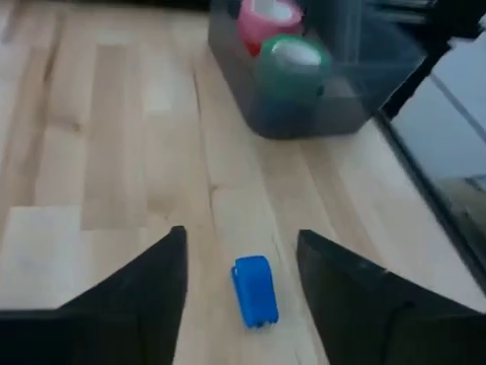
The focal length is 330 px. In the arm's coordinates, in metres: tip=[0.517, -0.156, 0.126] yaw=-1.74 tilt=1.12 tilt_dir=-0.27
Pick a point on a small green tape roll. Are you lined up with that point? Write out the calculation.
Small green tape roll: pixel (294, 61)
Going straight down, the gripper lands at: (197, 347)
Offset right in the image ~ 0.057 m
Offset up in the image ~ 0.187 m
Image right, in the arm's axes = (cos(yaw), sin(yaw)) = (cos(-1.74), sin(-1.74)) = (-0.168, -0.986)
Image up, in the arm's axes = (-sin(yaw), cos(yaw)) = (0.986, -0.168)
Move = offset right * image right + offset up * image up = 0.057 * (-0.168, -0.986) + 0.187 * (0.986, -0.168) = (0.175, -0.088) m
New position = tip + move = (0.517, -0.156) + (0.175, -0.088) = (0.692, -0.244) m
Distance to move = sqrt(0.175**2 + (-0.088)**2) = 0.196 m
Lined up (within 0.02 m)? 0.196 >= 0.02, so no
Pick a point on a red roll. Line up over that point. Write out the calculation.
Red roll: pixel (268, 16)
Going straight down, the gripper lands at: (197, 347)
Offset right in the image ~ 0.046 m
Offset up in the image ~ 0.272 m
Image right, in the arm's axes = (cos(yaw), sin(yaw)) = (cos(-1.74), sin(-1.74)) = (-0.168, -0.986)
Image up, in the arm's axes = (-sin(yaw), cos(yaw)) = (0.986, -0.168)
Move = offset right * image right + offset up * image up = 0.046 * (-0.168, -0.986) + 0.272 * (0.986, -0.168) = (0.260, -0.091) m
New position = tip + move = (0.517, -0.156) + (0.260, -0.091) = (0.777, -0.247) m
Distance to move = sqrt(0.260**2 + (-0.091)**2) = 0.275 m
Lined up before the move (within 0.02 m)? 0.275 >= 0.02, so no
